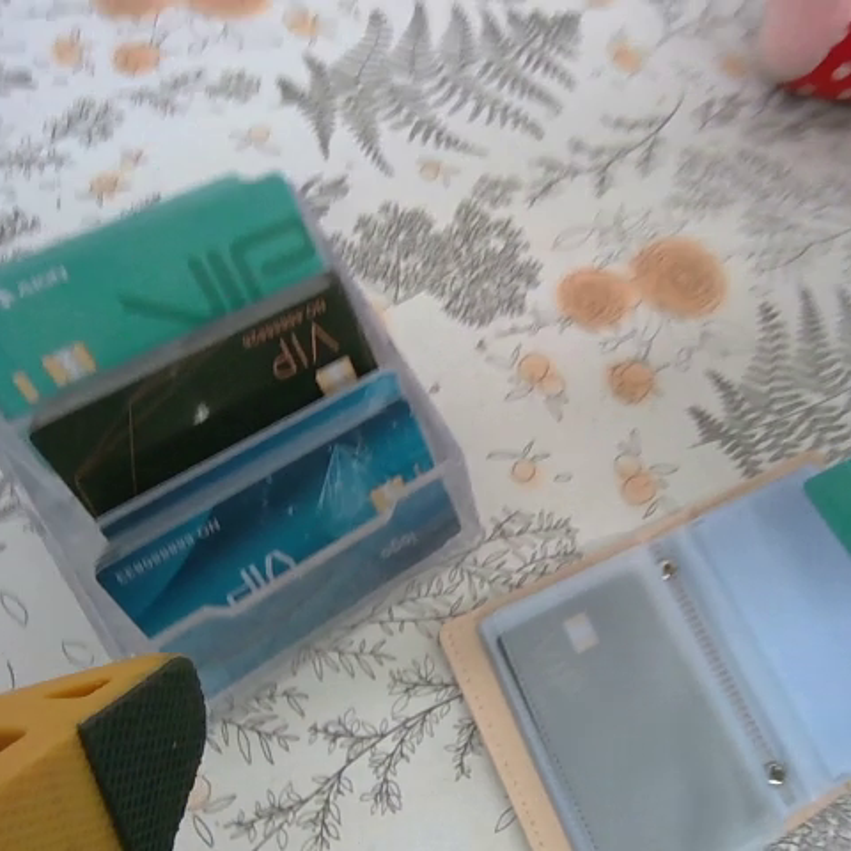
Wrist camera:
[request] If the image centre were the origin and the x-axis pointed left, would the black card at [210, 408]'s x value be positive or negative?
[reply] positive
[request] To separate the blue card at [263, 541] from the gripper, is it good advice to move the blue card at [263, 541] toward the camera image's left?
[reply] yes
